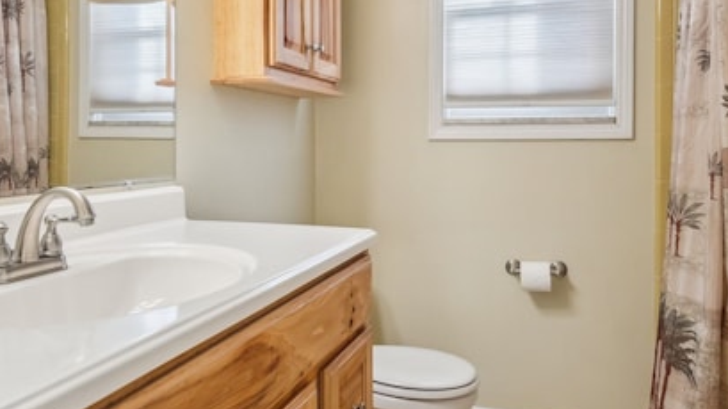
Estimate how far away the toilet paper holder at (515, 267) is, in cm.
215.2
